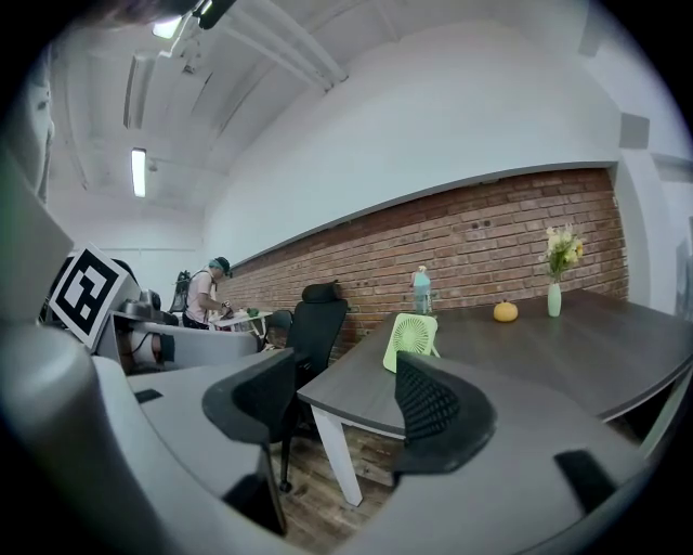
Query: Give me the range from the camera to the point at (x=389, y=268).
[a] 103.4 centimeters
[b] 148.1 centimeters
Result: [a] 103.4 centimeters
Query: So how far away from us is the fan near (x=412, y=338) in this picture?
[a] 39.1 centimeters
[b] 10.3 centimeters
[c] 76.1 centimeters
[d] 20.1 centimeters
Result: [a] 39.1 centimeters
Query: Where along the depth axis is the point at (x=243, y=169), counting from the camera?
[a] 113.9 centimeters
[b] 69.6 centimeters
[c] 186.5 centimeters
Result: [c] 186.5 centimeters
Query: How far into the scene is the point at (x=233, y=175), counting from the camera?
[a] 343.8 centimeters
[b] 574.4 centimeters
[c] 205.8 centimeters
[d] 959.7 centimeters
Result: [c] 205.8 centimeters
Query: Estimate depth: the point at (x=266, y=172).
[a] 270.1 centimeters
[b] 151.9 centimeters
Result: [b] 151.9 centimeters
